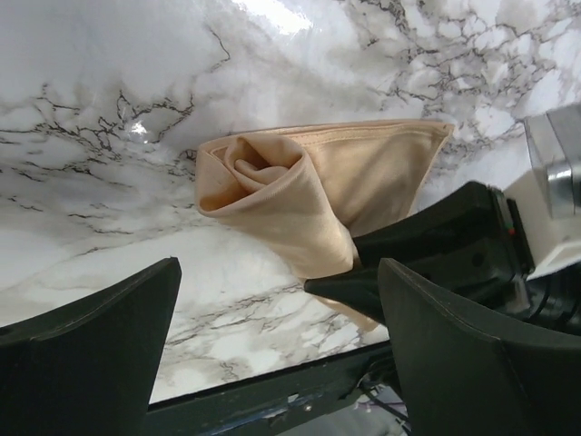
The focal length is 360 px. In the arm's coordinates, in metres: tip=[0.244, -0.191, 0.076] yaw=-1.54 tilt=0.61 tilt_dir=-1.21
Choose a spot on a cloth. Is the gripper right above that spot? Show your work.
Cloth: pixel (303, 190)
Going straight down, the gripper lands at: (252, 238)
Error right in the image ~ 0.022 m
Error up in the image ~ 0.024 m
Image right, in the arm's axes = (cos(yaw), sin(yaw)) = (cos(-1.54), sin(-1.54)) = (0.031, -1.000)
Image up, in the arm's axes = (-sin(yaw), cos(yaw)) = (1.000, 0.031)
Move = error right * image right + error up * image up = 0.022 * (0.031, -1.000) + 0.024 * (1.000, 0.031) = (0.025, -0.021) m
Goal = tip + move = (0.244, -0.191) + (0.025, -0.021) = (0.269, -0.212) m
Length of the move = sqrt(0.025**2 + (-0.021)**2) = 0.033 m
Lined up (within 0.02 m)? 0.033 >= 0.02, so no
